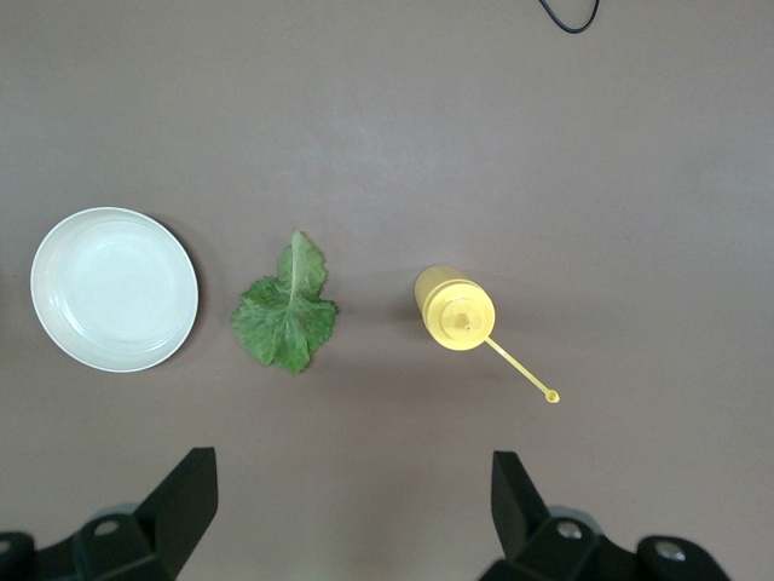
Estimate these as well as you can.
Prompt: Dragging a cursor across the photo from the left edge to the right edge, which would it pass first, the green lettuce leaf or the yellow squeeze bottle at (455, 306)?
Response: The green lettuce leaf.

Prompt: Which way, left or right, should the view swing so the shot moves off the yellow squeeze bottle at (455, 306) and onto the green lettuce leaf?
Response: Left.

